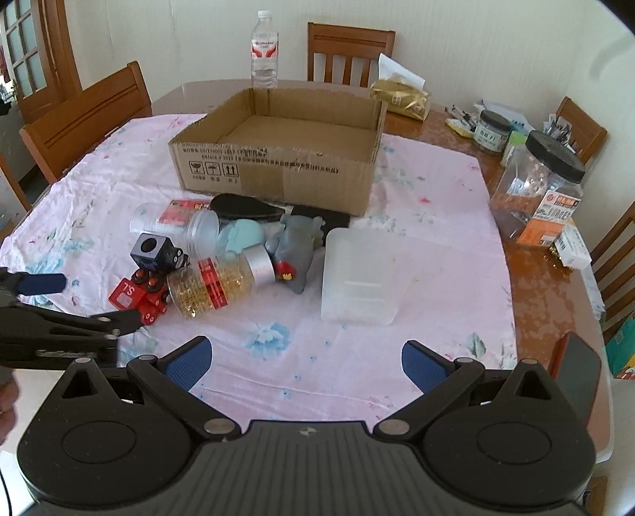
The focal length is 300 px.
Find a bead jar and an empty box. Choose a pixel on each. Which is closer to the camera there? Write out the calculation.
Bead jar: pixel (214, 286), depth ≈ 23.5 cm
Empty box: pixel (278, 158), depth ≈ 30.0 cm
Compare the depths: 23.5 < 30.0
Closer to the camera: bead jar
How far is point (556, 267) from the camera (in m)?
0.309
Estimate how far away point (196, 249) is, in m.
0.270
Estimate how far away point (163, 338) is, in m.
0.243
